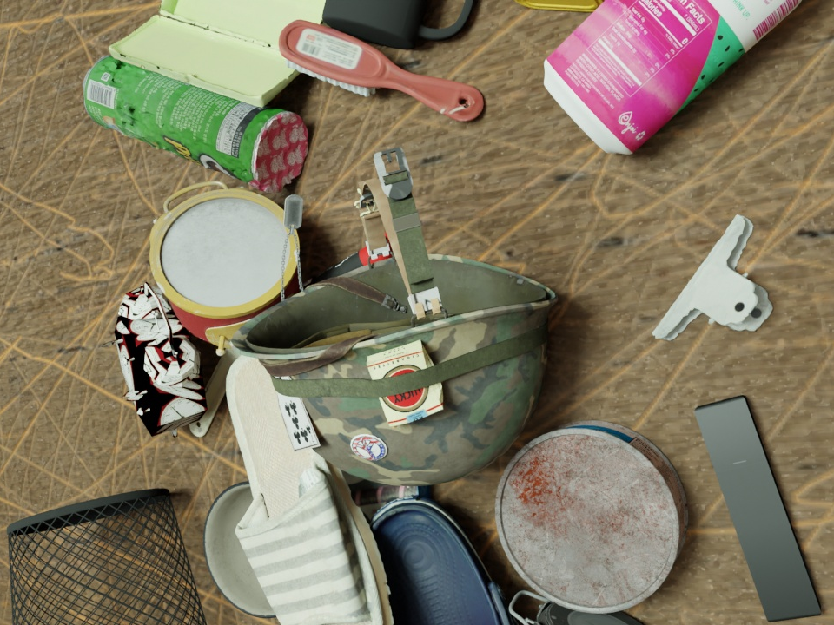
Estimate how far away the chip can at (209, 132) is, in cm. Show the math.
Opposite edges: (83, 91), (305, 159)
Physical size parallel to the image plane ≈ 21.2 cm
Size in pixels = √((305 − 83)² + (159 − 91)²) = 232 px
Focal length ≈ 800 px
Depth = focal length × physical size / size in pixels = 800 × 21.2 / 232 = 73.1 cm
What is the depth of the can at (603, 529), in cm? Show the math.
Opposite edges: (495, 517), (687, 517)
Physical size parallel to the image plane ≈ 14.0 cm
Size in pixels = 687 − 495 = 192 px
Depth = focal length × physical size / size in pixels = 800 × 14.0 / 192 = 58.3 cm
